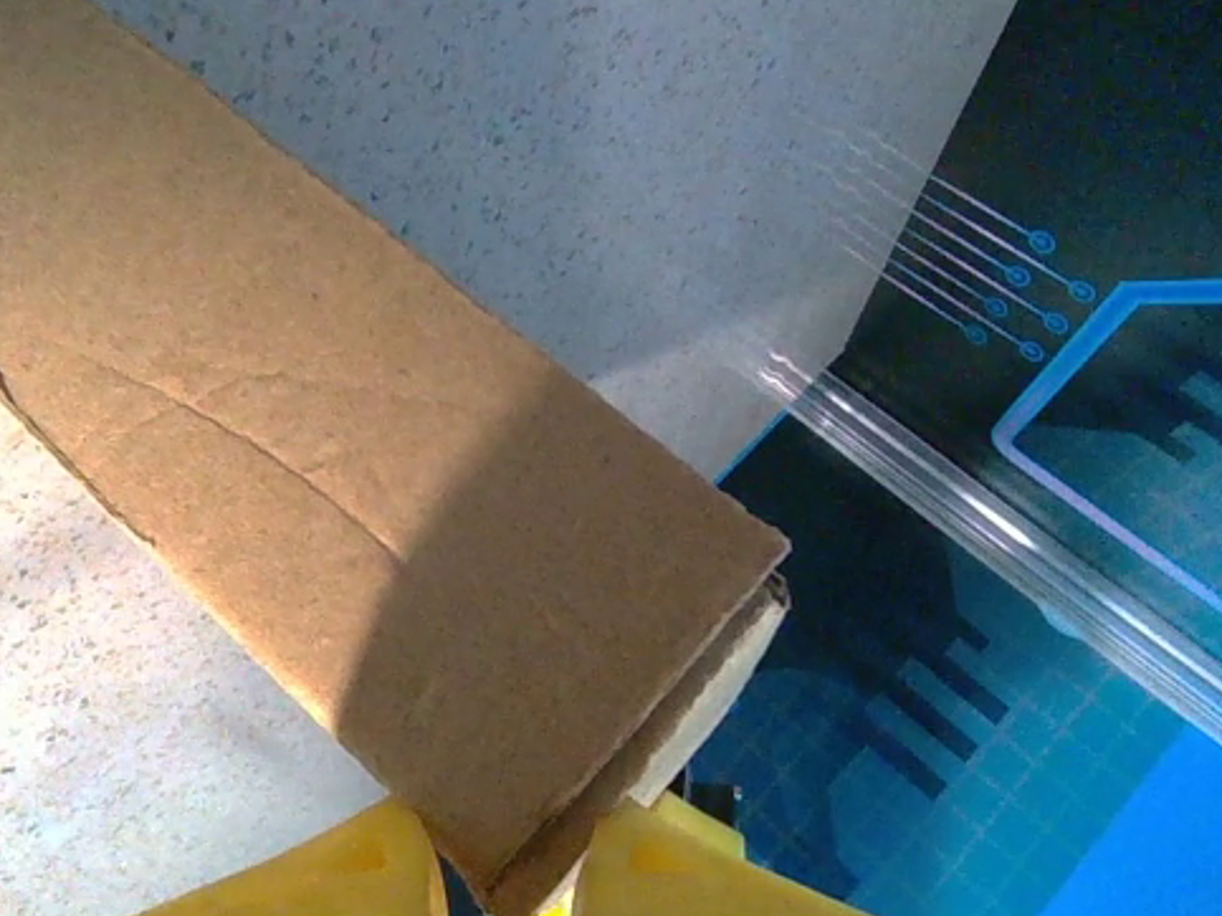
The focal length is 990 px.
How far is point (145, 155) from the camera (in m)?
0.111
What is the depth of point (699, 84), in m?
0.327
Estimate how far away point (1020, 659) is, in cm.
83.0
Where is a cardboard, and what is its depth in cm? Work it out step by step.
Position in the image: (487, 580)
Edge pixels: (110, 508), (390, 238)
Span in the image = √((390 - 110)² + (508 - 238)²) = 389 px
True span ≈ 4.0 cm
Distance from the camera = focal length × true span / span in the image = 990 × 4.0 / 389 = 10.2 cm
